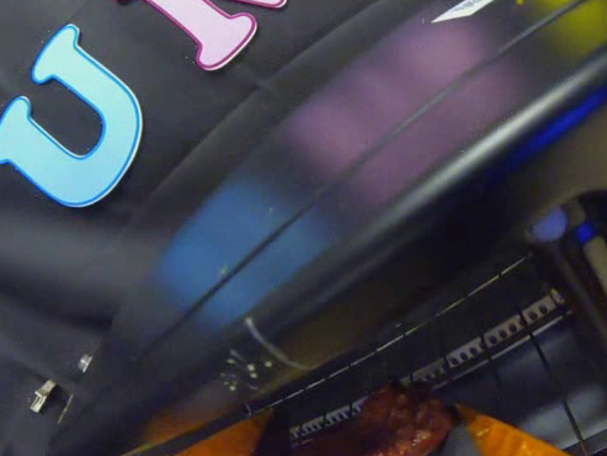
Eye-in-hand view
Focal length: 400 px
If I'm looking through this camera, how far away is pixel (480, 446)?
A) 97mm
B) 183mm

A

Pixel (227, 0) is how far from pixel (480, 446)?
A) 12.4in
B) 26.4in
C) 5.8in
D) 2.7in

B

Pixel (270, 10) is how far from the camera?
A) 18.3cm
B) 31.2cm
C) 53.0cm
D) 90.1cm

C

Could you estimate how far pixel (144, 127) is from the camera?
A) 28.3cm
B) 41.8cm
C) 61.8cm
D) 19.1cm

C

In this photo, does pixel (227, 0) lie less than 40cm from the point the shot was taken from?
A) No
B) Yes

A

